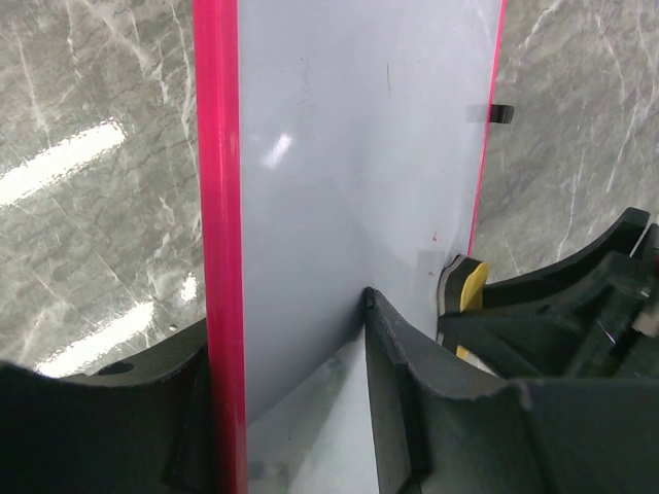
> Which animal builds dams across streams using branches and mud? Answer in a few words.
The beaver
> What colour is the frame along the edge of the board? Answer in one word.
Pink
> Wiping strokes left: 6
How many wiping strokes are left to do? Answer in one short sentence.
There are 6 wiping strokes left.
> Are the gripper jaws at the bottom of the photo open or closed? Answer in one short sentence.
The gripper jaws are open.
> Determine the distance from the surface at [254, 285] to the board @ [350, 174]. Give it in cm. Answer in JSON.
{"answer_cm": 5.1}
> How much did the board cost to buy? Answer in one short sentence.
I can't tell the board's price from the photo.
